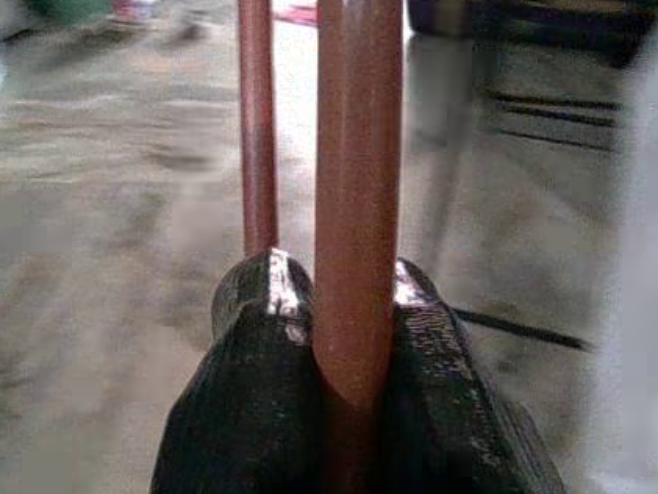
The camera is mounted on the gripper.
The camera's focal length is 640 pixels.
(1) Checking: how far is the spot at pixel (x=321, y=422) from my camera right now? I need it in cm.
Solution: 6 centimetres
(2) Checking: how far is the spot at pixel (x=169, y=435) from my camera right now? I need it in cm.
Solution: 6 centimetres
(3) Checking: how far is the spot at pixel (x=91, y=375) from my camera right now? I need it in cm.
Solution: 97 centimetres
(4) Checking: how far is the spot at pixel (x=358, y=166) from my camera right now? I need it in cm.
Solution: 6 centimetres
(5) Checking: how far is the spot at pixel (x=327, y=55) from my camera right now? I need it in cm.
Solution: 6 centimetres
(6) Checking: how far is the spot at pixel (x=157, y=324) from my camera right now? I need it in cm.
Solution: 106 centimetres
